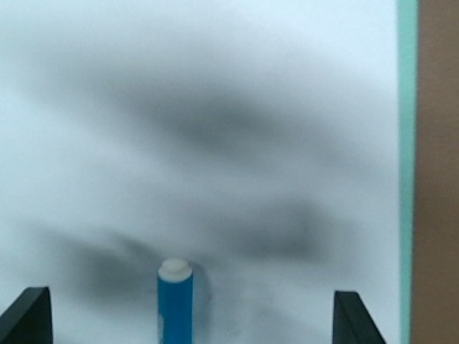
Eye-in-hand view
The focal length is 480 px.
The distance separating the blue marker from the fingertips is 0.066 m.
